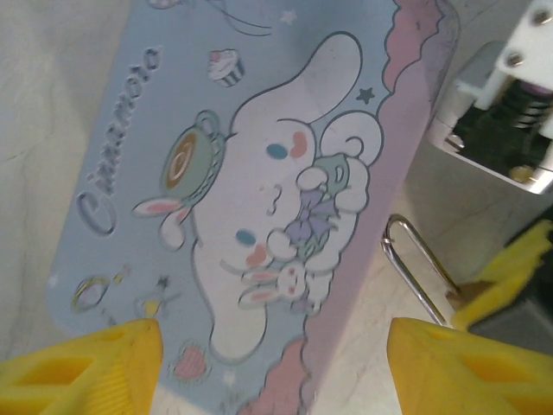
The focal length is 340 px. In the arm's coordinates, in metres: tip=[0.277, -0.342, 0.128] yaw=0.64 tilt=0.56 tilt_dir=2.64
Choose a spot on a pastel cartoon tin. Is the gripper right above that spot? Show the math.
Pastel cartoon tin: at (259, 174)
Where the gripper would land: (296, 308)
Gap right in the picture ≈ -0.012 m
Gap up in the picture ≈ 0.050 m
Picture right, in the arm's axes = (cos(yaw), sin(yaw)) = (cos(0.64), sin(0.64)) = (0.802, 0.597)
Picture up, in the arm's axes = (-sin(yaw), cos(yaw)) = (-0.597, 0.802)
Move = gap right × picture right + gap up × picture up = -0.012 × (0.802, 0.597) + 0.050 × (-0.597, 0.802) = (-0.039, 0.033) m
Goal = tip + move = (0.277, -0.342) + (-0.039, 0.033) = (0.238, -0.309) m
Distance to move = √((-0.039)² + 0.033²) = 0.051 m
Lined up (within 0.02 m)? 0.051 ≥ 0.02, so no
